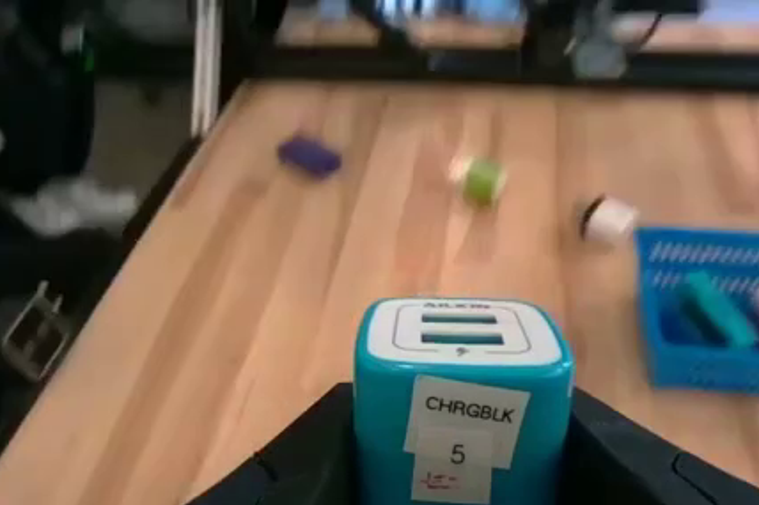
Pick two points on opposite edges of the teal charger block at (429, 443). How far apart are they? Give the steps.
Physical span ~ 3.1 cm
Edges: (356, 441), (563, 447)
Span in pixels = sqrt((563 - 356)**2 + (447 - 441)**2) = 207 px
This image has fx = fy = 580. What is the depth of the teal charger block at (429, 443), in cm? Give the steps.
Depth = focal length * physical span / span in pixels = 580 * 3.1 / 207 = 8.7 cm
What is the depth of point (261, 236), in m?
0.518
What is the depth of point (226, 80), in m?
0.687
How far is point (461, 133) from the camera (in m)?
0.606
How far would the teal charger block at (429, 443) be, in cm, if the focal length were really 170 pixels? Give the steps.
Depth = focal length * physical span / span in pixels = 170 * 3.1 / 207 = 2.5 cm
